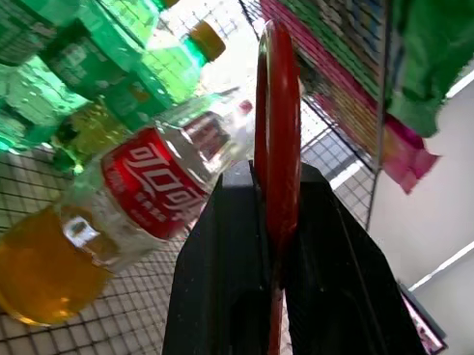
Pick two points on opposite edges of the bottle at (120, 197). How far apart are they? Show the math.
Actual size ≈ 5.6 cm
Opposite edges: (92, 160), (159, 247)
Apparent size = √((159 - 92)² + (247 - 160)²) = 110 px
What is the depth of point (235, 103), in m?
0.195
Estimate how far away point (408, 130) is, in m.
0.232
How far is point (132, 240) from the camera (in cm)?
18.0
